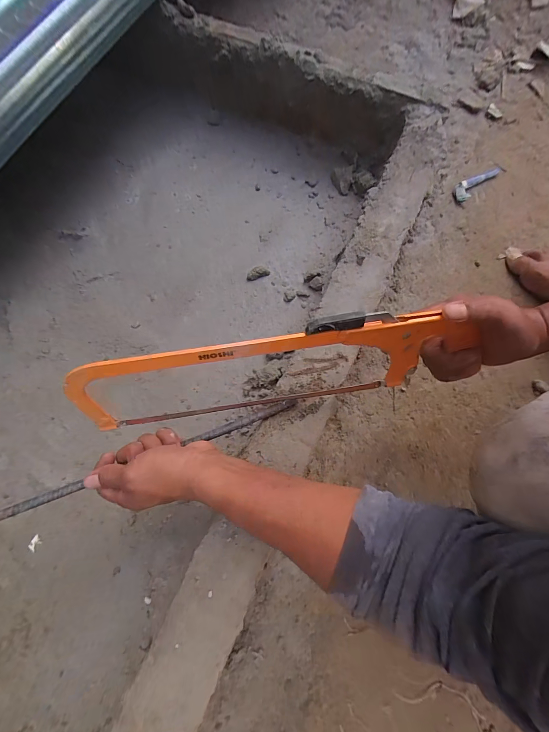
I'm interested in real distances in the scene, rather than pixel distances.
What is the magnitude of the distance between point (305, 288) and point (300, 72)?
39.5cm

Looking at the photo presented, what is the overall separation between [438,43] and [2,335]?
1275mm

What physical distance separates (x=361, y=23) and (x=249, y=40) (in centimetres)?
52.2

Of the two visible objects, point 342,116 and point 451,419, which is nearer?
point 451,419

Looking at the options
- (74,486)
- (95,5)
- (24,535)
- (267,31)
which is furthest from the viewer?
(267,31)

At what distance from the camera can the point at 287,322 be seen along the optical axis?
0.561 m

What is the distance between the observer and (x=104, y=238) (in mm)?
617

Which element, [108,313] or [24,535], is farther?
[108,313]

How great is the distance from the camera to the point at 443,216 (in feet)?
2.031

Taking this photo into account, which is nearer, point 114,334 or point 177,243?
point 114,334

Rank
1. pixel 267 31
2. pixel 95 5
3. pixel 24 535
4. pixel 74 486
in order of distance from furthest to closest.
pixel 267 31 → pixel 95 5 → pixel 24 535 → pixel 74 486

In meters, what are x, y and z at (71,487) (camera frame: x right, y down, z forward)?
(-0.221, 0.132, 0.340)

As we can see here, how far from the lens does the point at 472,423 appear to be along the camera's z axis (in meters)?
0.506

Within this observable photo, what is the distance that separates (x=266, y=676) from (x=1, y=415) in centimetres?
54.4

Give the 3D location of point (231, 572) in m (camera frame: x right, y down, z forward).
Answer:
(-0.046, 0.218, 0.330)

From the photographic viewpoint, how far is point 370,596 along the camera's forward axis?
0.230m

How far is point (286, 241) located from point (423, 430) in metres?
0.426

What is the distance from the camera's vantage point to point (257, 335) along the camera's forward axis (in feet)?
1.833

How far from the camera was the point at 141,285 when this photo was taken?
0.586m

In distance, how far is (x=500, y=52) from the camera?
0.844 m

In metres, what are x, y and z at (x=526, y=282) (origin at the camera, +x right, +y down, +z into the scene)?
(0.462, -0.153, 0.574)

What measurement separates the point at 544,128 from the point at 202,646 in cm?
120.2

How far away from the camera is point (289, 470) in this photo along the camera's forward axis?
364 mm
